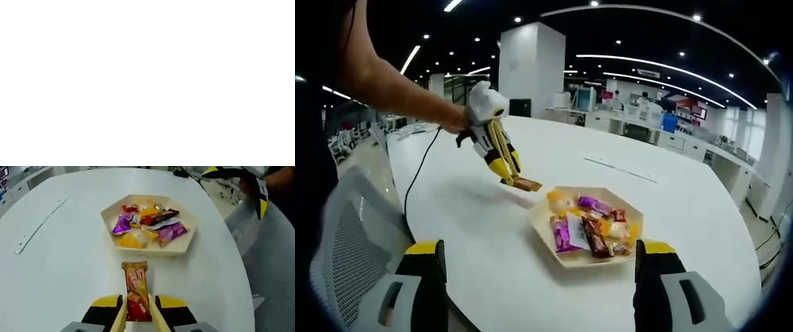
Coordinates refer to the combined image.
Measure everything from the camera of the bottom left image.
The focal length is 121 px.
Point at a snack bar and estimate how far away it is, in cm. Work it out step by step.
Position in the image: (136, 288)
Endpoints: (127, 292), (147, 291)
Apparent span = √((147 − 127)² + (292 − 291)²) = 20 px
True span ≈ 2.4 cm
Depth = focal length × true span / apparent span = 121 × 2.4 / 20 = 14.5 cm
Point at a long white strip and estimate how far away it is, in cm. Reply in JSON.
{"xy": [40, 225], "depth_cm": 28.9}
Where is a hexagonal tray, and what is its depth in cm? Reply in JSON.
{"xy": [176, 244], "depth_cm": 22.8}
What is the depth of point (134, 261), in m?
0.21
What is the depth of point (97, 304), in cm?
8.5
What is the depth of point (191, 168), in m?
2.07
